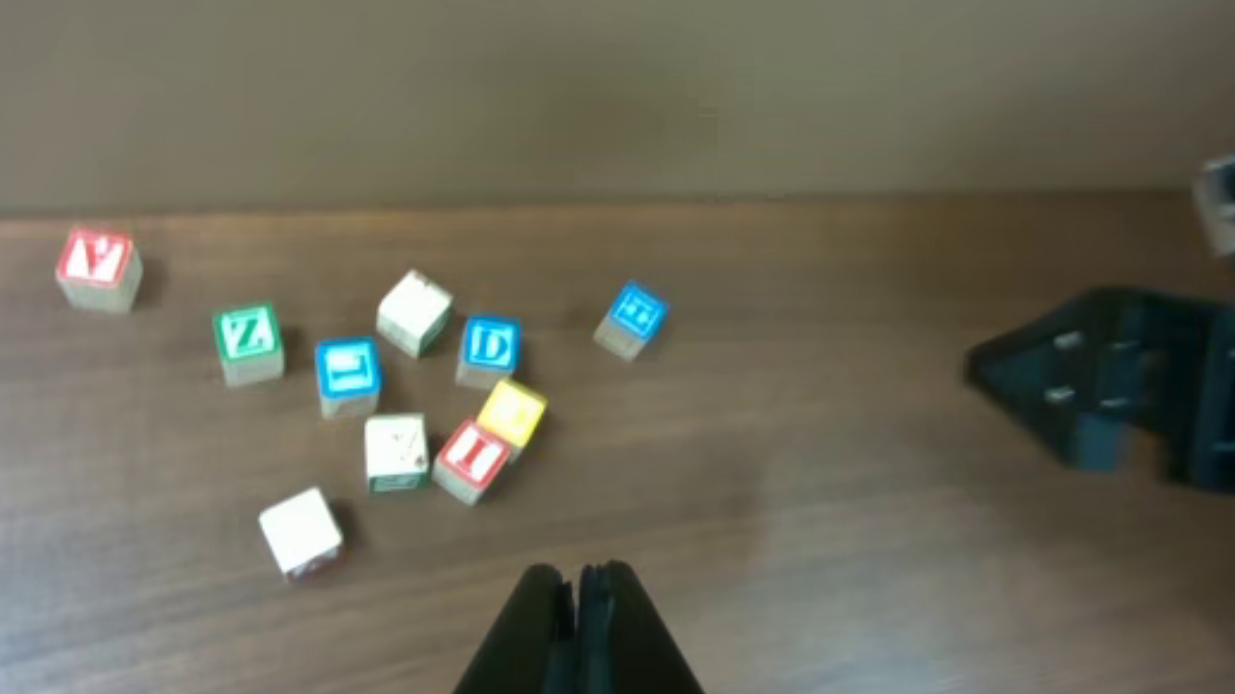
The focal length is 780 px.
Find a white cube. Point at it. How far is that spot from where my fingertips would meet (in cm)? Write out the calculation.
Where the fingertips would meet: pixel (578, 603), depth ≈ 9.5 cm
White cube: pixel (416, 306), depth ≈ 44.3 cm
Forward = object depth - fingertip depth = 44.3 - 9.5 = 34.8 cm
Right of the fingertips ≈ -9.6 cm
Down from the fingertips ≈ -4.7 cm
Total distance = √(forward² + right² + down²) = √(34.8² + (-9.6)² + (-4.7)²) = 36.4 cm
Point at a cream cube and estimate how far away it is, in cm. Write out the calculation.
Position in the image: (394, 432)
Edge pixels: (393, 417), (399, 490)
Size in pixels = √((399 - 393)² + (490 - 417)²) = 73 px
Real size ≈ 3.9 cm
Distance = focal length · real size / size in pixels = 780 · 3.9 / 73 = 41.7 cm
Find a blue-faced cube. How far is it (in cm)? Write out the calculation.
Position in the image: (632, 323)
Edge pixels: (612, 352), (650, 294)
Size in pixels = √((650 - 612)² + (352 - 294)²) = 69 px
Real size ≈ 4.3 cm
Distance = focal length · real size / size in pixels = 780 · 4.3 / 69 = 48.6 cm
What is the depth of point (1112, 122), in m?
0.63
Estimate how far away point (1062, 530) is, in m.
0.53
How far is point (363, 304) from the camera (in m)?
0.47
